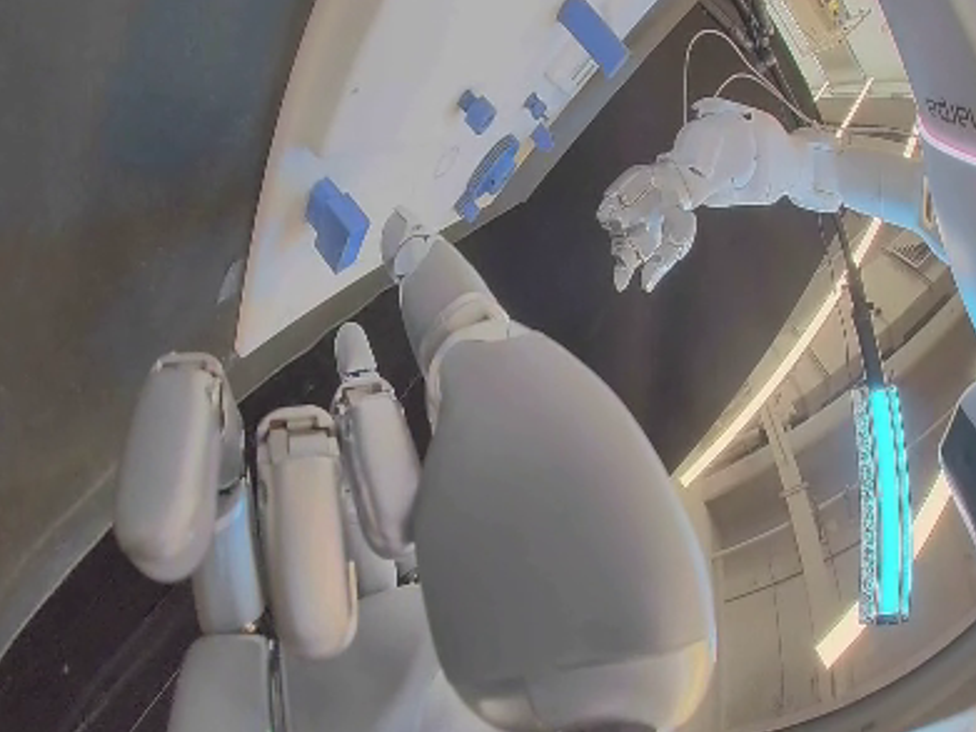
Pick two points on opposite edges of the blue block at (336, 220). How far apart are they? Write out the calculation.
Actual size ≈ 2.1 cm
Opposite edges: (314, 238), (358, 205)
Size in pixels = √((358 - 314)² + (238 - 205)²) = 55 px
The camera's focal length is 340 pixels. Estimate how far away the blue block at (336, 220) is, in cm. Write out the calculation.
Depth = focal length × actual size / size in pixels = 340 × 2.1 / 55 = 13.0 cm
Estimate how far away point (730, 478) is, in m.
2.183
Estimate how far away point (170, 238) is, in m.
0.077
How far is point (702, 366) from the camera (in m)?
1.078
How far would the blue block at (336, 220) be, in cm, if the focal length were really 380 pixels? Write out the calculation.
Depth = focal length × actual size / size in pixels = 380 × 2.1 / 55 = 14.5 cm
